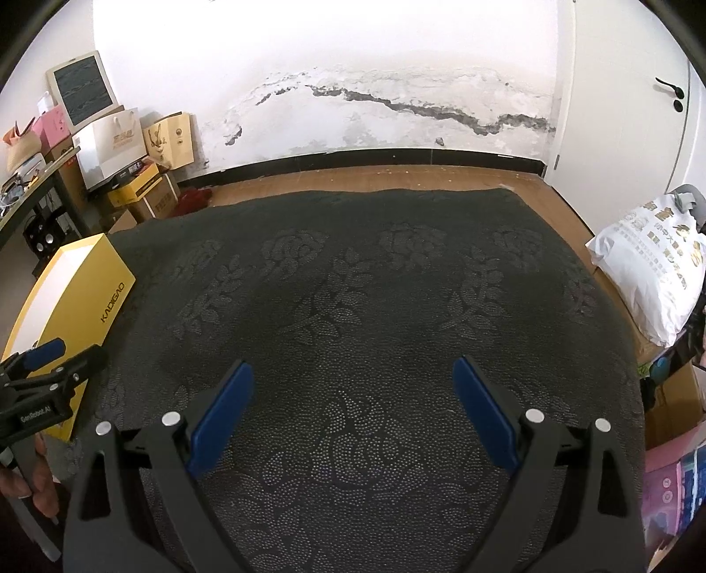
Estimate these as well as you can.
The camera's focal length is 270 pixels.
the wooden floor located at (397, 176)/the spot at (223, 314) farther from lens	The wooden floor located at (397, 176)
camera range to the spot at (133, 239)	0.449 metres
the spot at (258, 160) camera depth	1.465 metres
Euclidean the spot at (133, 239)–the spot at (168, 258)	0.200 metres
the spot at (344, 189) depth (from camera)	1.328 metres
sensor-to-spot at (168, 258) distance	0.381 metres
